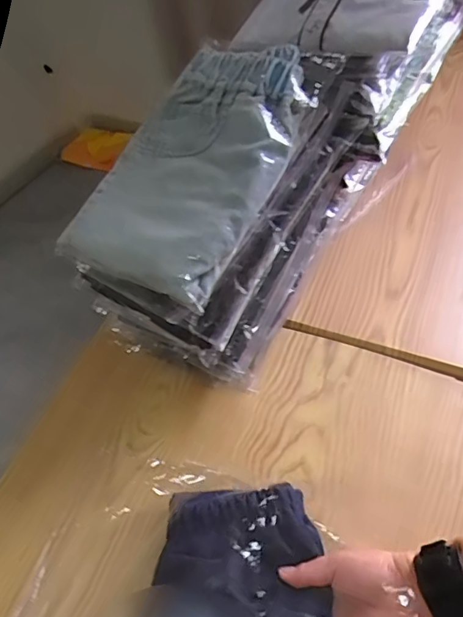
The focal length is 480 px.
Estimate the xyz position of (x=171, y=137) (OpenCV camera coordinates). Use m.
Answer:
(-0.062, -0.177, 0.502)

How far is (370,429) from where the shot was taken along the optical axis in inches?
21.66

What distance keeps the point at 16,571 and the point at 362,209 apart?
666 millimetres

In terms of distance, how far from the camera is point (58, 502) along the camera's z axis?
1.777ft

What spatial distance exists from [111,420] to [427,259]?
1.866ft

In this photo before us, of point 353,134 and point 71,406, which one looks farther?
point 71,406

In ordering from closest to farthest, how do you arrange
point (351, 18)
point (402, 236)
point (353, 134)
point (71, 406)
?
point (351, 18) → point (353, 134) → point (71, 406) → point (402, 236)

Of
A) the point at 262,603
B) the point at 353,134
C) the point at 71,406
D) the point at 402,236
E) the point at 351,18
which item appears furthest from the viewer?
the point at 402,236

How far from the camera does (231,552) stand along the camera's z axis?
1.396 feet

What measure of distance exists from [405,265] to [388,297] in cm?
15.5

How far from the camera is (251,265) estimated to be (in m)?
0.496

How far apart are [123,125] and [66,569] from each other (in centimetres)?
223.1

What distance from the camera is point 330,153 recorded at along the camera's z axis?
1.692ft

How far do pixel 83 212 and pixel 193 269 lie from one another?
158mm

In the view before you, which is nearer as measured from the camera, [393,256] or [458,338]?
[458,338]

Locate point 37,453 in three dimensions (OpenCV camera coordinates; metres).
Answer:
(-0.235, 0.176, 0.586)

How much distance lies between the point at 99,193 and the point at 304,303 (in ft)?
0.980

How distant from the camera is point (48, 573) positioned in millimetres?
468

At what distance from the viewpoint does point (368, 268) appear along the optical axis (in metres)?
0.738

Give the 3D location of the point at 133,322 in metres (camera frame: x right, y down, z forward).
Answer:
(-0.112, 0.016, 0.554)

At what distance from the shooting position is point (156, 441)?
1.826ft

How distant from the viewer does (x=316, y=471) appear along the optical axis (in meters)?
0.522

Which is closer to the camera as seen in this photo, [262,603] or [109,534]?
[262,603]
